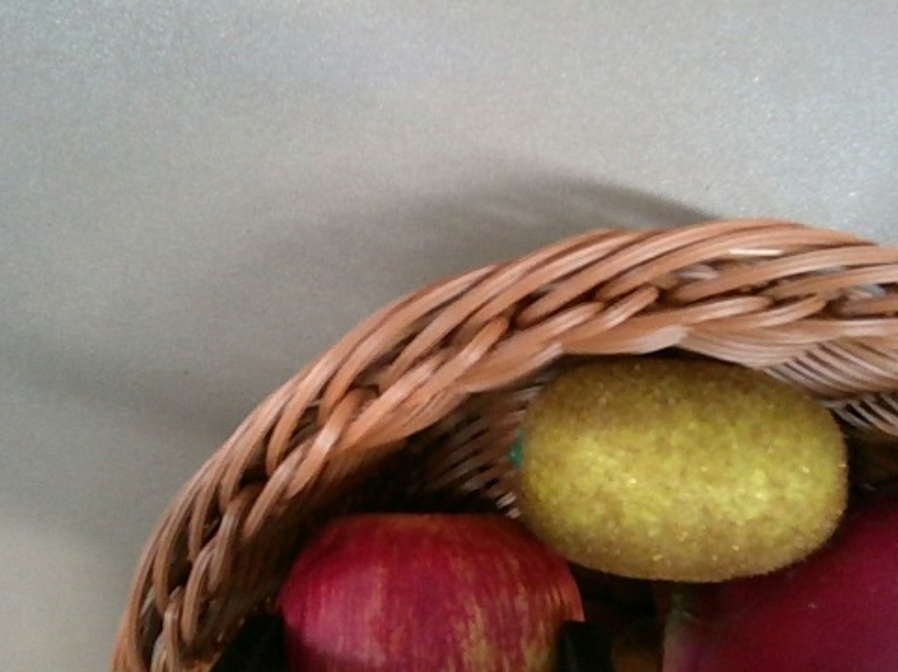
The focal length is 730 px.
The dragon fruit @ (x=872, y=624), as compared with the apple, is found further to the right in the image.
The way the dragon fruit @ (x=872, y=624) must go, vertically in the frame, to land at the fuzzy yellow-green fruit @ (x=680, y=467) is up.
Sliding the apple over to the fuzzy yellow-green fruit @ (x=680, y=467) would move it in the image in this vertical direction: up.
If the robot picked up the fuzzy yellow-green fruit @ (x=680, y=467), it would carry it to the apple by moving it to the left in the frame.
